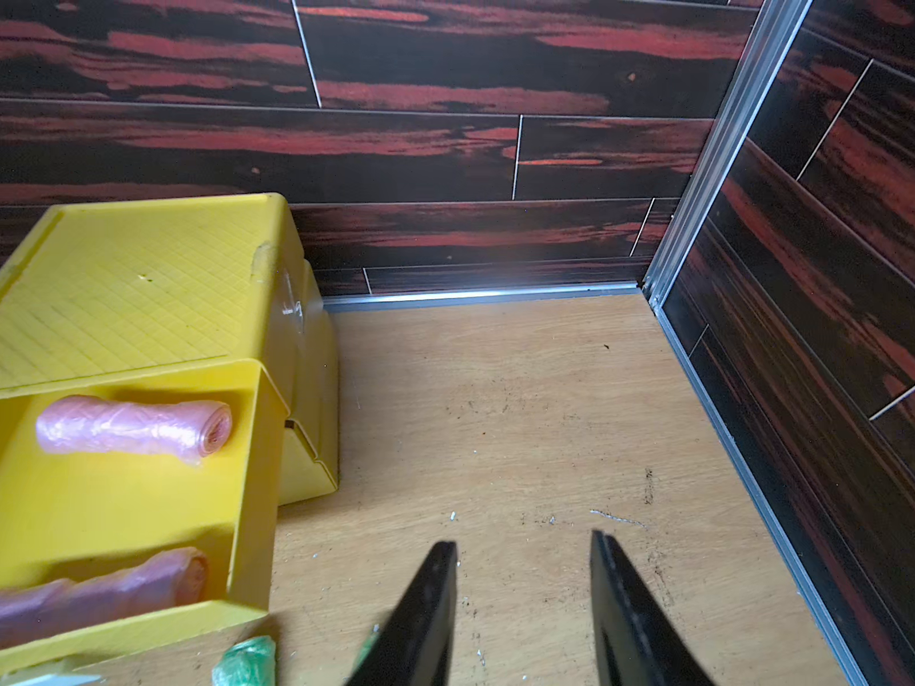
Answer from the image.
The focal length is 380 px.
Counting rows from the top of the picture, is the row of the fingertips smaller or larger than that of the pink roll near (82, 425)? The row number is larger for the fingertips.
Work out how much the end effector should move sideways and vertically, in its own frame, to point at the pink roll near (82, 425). The in-plane displacement from the gripper axis to the pink roll near (82, 425) amounts to 288 mm to the left and 72 mm down.
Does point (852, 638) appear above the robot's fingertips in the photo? No.
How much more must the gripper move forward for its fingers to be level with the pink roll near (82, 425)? In the gripper's forward direction, the gap from the tips to the pink roll near (82, 425) measures 138 mm.
